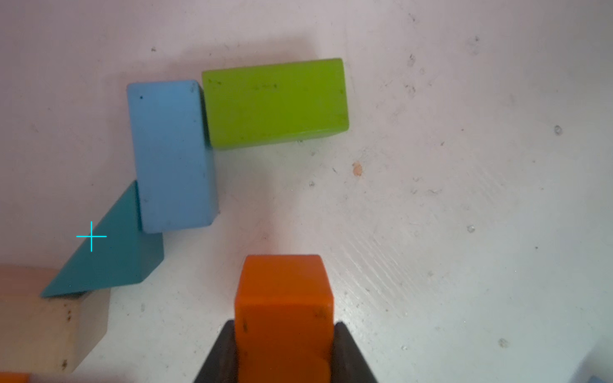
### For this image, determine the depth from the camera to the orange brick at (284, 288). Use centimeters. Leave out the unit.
8.3

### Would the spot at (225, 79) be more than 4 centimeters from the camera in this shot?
yes

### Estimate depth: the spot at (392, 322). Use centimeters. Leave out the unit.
16.6

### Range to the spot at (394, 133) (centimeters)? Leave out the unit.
15.5

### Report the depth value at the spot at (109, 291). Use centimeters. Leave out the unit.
13.3

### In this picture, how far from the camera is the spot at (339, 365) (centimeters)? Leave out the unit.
7.9

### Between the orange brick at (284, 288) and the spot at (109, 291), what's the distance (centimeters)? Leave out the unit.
10.7

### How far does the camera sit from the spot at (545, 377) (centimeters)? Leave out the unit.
19.1

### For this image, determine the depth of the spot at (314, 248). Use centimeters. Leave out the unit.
15.2

